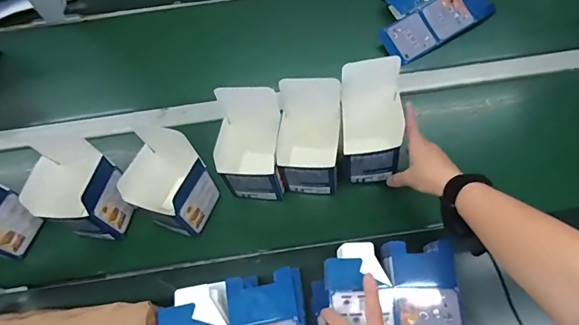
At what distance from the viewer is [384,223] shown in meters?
0.677

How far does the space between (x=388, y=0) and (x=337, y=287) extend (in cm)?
55.8

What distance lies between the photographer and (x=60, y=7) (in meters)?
0.802

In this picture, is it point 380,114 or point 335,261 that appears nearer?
point 335,261

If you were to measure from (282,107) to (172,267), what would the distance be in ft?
0.926

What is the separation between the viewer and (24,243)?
24.02 inches

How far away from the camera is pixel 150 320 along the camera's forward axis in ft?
1.505

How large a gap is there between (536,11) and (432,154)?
667 mm

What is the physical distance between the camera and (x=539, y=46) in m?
0.958

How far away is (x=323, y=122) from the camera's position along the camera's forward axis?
0.597 meters

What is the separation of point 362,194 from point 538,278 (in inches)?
13.69

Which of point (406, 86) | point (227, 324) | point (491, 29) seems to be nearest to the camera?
point (227, 324)

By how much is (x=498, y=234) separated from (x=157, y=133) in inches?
21.78

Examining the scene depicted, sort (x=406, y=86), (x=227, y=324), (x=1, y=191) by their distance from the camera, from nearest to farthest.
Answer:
(x=227, y=324)
(x=1, y=191)
(x=406, y=86)

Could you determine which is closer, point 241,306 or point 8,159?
point 241,306

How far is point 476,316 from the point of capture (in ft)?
1.830

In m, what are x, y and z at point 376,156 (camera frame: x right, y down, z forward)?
(0.125, -0.009, 0.552)

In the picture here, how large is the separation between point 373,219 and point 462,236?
0.716 feet

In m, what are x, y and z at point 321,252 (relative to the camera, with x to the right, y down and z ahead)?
(0.047, 0.131, 0.569)

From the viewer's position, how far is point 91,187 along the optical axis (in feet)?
1.748

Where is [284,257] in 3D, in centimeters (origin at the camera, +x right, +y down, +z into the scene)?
(-0.6, 14.0, 57.7)

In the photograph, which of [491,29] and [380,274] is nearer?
[380,274]

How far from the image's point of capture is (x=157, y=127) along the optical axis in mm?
699
